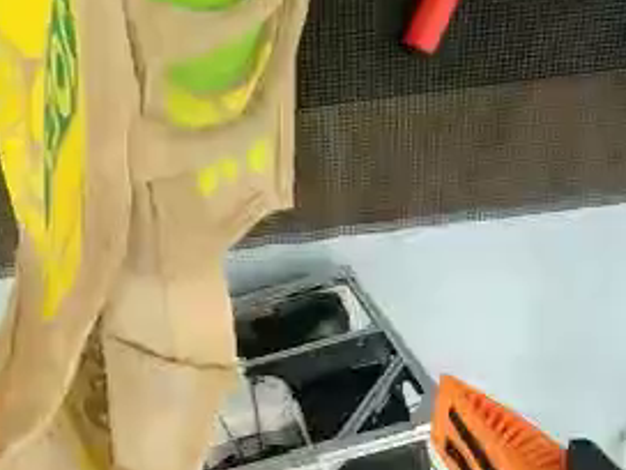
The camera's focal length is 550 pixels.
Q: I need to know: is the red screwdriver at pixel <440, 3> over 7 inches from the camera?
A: yes
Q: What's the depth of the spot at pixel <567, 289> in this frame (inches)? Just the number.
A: 55.2
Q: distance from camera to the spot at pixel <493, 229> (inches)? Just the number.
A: 51.3
